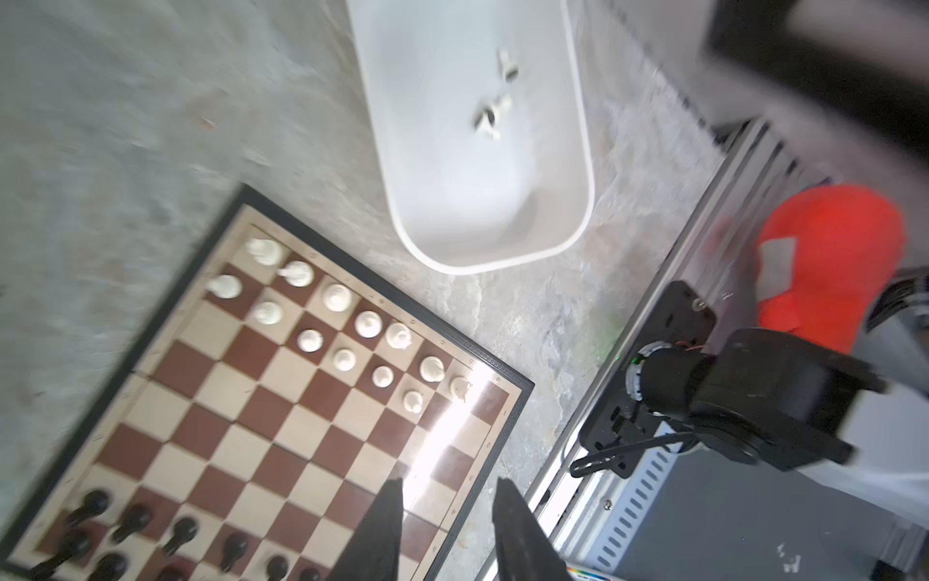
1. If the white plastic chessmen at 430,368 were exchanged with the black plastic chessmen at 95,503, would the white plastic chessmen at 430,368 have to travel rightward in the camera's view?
no
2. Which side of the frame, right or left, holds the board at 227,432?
left
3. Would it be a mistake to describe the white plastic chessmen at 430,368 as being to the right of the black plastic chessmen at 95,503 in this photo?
no
